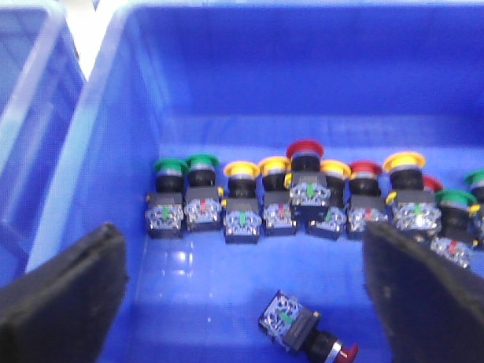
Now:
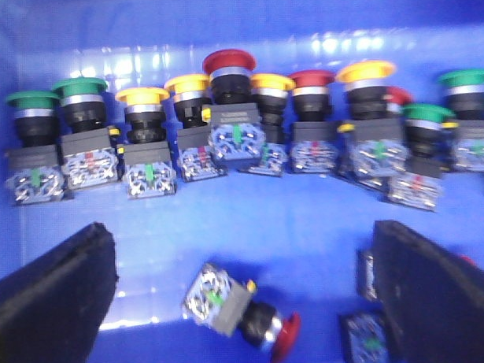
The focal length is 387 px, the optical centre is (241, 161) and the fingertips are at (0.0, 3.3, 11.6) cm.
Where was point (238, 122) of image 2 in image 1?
[311, 182]
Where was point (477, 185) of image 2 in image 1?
out of view
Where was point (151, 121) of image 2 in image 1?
[247, 185]
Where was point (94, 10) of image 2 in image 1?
[214, 122]
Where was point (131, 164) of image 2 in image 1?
[230, 211]
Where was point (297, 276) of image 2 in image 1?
[354, 322]
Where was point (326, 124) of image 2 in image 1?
[376, 198]
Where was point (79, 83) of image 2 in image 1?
[201, 157]
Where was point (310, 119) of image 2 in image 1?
[364, 194]
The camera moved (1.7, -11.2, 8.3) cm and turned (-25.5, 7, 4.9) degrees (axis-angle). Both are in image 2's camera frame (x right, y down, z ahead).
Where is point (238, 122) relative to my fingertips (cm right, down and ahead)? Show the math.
In image 1: (311, 182)
Lens distortion: small
Corrected for the turn = (311, 182) rotated by (25.5, -7, -4.9) degrees = (260, -2)
Parallax in y = -2 - 122 = -124 px
Pixels from centre = -2 - 161 = -163 px
Depth = (focal length * move down - pixels from centre * move ahead) / parallax = (387 * (-11.2) - (-163) * 8.3) / (-124) = (-4334.4 - (-1352.9)) / (-124) = -2981.5 / (-124) = 24.0 cm
Right of the camera = (x - centre x) * depth / focal length = (238 - 241) * 24.0 / 387 = -0.2 cm
Down from the camera = (y - centre y) * depth / focal length = (122 - 161) * 24.0 / 387 = -2.4 cm
From the fingertips = (right, down, depth) - fingertips = (-0.2, -2.4, 24.0) - (0.0, 3.3, 11.6) = (-0.2, -5.7, 12.4) cm
If I closed now, would that point be between the fingertips? no
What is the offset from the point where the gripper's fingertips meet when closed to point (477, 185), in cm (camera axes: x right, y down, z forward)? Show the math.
In image 1: out of view, so can't triangulate
Depth by eye ≈ 30.9 cm
Right of the camera ≈ 18.6 cm
Down from the camera ≈ 1.9 cm
From the fingertips = (right, down, depth) - fingertips = (18.6, 1.9, 30.9) - (0.0, 3.3, 11.6) = (18.6, -1.4, 19.3) cm
If I closed now, would that point be between the fingertips? no
